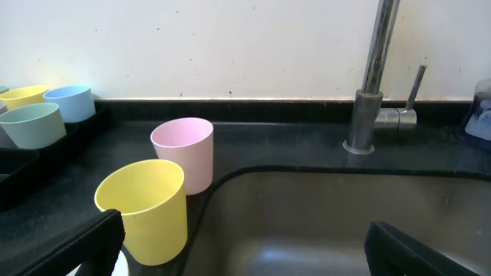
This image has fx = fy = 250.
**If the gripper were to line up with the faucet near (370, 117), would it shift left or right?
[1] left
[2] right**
[2]

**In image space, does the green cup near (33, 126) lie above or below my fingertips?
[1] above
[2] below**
[1]

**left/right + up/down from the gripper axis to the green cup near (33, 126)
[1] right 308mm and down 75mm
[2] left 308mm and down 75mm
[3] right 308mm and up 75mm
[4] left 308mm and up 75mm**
[2]

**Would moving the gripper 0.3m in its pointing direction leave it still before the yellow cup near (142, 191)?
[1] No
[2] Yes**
[1]

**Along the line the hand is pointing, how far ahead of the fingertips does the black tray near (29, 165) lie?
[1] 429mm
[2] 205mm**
[2]

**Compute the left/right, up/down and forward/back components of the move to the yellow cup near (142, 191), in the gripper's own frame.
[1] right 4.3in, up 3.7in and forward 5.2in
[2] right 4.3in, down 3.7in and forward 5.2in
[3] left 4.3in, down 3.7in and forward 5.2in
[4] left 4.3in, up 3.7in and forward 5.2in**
[3]

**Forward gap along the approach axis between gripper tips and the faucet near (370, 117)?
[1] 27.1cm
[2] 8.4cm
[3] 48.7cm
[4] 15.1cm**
[1]

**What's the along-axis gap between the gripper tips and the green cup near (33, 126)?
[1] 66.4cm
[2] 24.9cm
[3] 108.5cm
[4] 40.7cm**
[2]

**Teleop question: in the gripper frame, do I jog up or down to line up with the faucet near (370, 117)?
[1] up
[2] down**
[2]

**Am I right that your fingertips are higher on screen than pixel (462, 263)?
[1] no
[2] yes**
[2]

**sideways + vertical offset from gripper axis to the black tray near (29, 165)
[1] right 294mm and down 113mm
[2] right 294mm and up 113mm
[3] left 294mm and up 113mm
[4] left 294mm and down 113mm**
[4]

